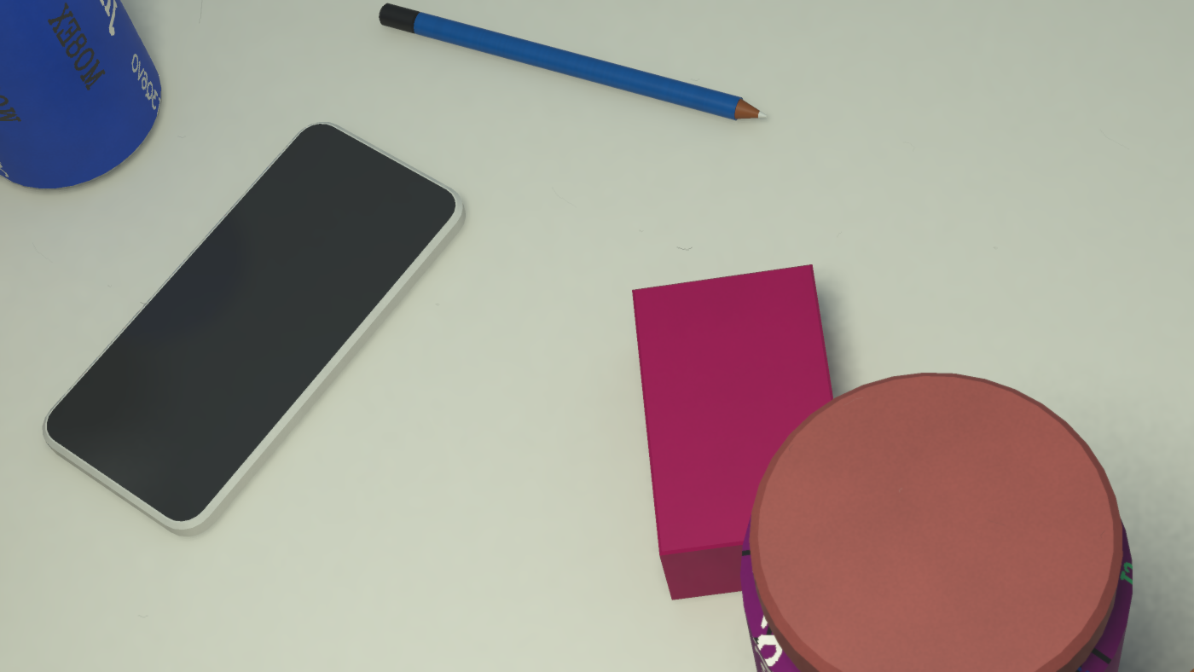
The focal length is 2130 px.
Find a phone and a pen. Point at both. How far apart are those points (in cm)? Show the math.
Phone: pixel (253, 327), depth ≈ 67.5 cm
Pen: pixel (568, 63), depth ≈ 71.1 cm
Gap across the image ≈ 13.3 cm
Depth gap = 71.1 - 67.5 = 3.6 cm
Total distance = sqrt(gap across the image^2 + depth gap^2) = sqrt(13.3^2 + 3.6^2) = 13.8 cm
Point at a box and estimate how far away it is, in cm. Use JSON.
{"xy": [722, 408], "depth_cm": 60.8}
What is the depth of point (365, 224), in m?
0.69
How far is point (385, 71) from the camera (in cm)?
72.9
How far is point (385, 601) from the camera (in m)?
0.63
